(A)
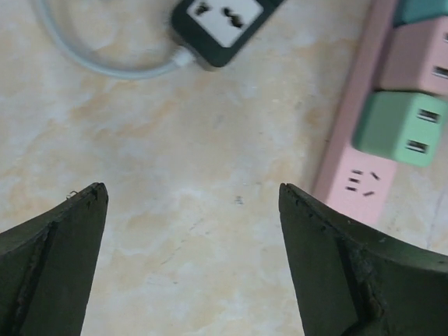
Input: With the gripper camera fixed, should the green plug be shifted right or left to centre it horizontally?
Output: left
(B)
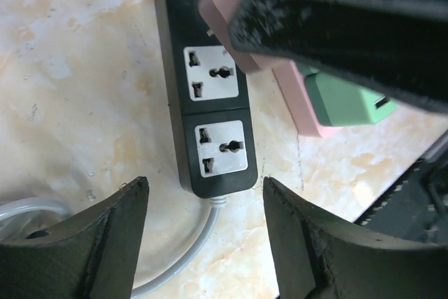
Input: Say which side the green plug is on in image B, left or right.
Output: right
